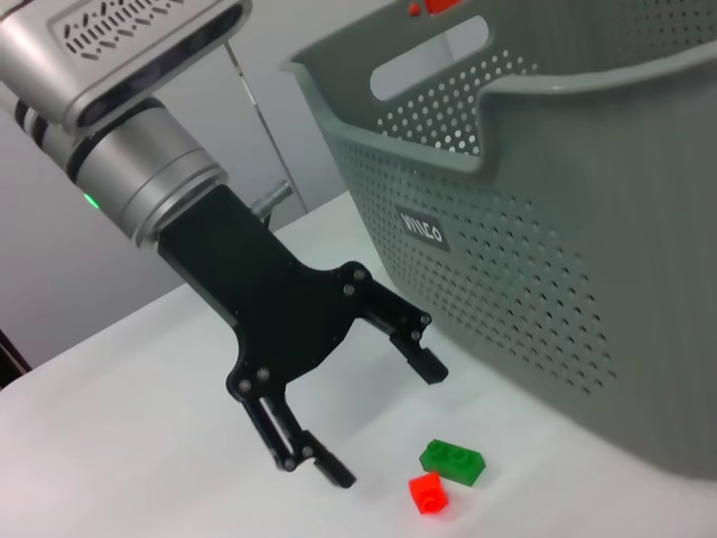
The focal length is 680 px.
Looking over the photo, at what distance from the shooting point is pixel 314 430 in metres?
0.437

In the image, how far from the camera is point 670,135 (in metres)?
0.206

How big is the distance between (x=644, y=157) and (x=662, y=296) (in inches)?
2.21

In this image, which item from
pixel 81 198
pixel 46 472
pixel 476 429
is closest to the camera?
pixel 476 429

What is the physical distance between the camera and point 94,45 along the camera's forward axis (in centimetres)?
25.7

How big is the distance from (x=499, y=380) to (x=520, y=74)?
0.922ft

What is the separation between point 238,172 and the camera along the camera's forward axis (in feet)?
2.713

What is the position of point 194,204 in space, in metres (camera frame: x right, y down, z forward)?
(-0.078, -0.031, 0.310)

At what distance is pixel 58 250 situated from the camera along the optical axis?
79.6 cm

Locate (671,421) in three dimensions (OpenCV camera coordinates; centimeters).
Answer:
(12.5, 6.1, 27.9)

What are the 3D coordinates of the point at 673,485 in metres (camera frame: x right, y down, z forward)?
(0.137, 0.095, 0.305)

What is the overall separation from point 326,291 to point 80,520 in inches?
10.19

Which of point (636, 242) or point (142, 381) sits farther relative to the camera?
point (142, 381)

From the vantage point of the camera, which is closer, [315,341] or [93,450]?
[315,341]

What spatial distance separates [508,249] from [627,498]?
0.410ft

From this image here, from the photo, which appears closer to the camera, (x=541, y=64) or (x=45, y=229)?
(x=541, y=64)

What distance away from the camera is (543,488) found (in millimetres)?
332

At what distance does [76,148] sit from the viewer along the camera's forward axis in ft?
0.969

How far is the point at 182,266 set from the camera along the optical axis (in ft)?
1.021

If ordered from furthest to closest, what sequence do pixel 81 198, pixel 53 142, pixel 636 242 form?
1. pixel 81 198
2. pixel 53 142
3. pixel 636 242

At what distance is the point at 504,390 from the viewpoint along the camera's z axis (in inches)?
15.69

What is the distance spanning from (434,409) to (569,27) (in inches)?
13.06

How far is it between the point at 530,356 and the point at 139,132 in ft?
0.714
